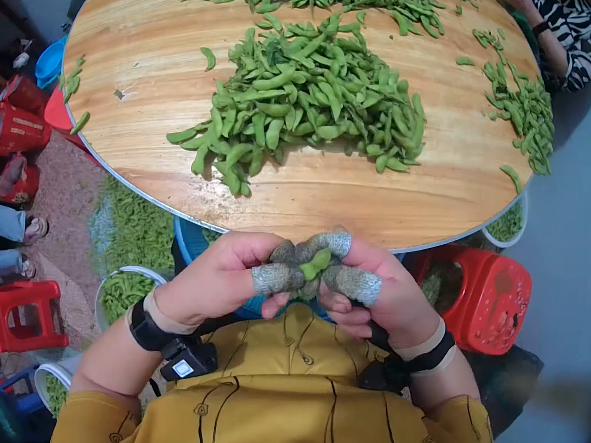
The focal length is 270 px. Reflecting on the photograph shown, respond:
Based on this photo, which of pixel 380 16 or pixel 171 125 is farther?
pixel 380 16

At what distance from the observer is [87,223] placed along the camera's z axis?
3.360 ft

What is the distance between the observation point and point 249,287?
199 mm

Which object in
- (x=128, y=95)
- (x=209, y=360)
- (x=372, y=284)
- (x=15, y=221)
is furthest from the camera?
(x=15, y=221)

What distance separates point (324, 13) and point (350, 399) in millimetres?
512

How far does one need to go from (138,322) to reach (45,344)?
4.644ft

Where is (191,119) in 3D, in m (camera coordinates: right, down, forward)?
(-0.127, -0.129, 0.295)

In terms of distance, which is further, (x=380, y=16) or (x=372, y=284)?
(x=380, y=16)

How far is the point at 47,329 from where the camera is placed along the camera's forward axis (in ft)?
2.667

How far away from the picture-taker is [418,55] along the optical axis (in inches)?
12.90

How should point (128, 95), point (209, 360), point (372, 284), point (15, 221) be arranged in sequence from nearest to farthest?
point (372, 284)
point (209, 360)
point (128, 95)
point (15, 221)

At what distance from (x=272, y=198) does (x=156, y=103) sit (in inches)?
8.31

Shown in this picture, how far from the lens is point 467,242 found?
45.34 inches

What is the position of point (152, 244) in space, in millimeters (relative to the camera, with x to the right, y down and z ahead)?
(-595, 101, 993)

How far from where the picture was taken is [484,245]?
1.144 metres

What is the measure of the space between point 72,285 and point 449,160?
157.9 centimetres

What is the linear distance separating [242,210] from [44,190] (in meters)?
1.583

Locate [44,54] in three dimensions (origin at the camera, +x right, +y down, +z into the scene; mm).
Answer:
(-1539, -1064, 821)

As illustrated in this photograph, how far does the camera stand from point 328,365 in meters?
0.280

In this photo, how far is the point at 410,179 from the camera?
0.996 ft

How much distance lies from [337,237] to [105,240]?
4.010 feet

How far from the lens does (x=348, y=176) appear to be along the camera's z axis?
300 mm
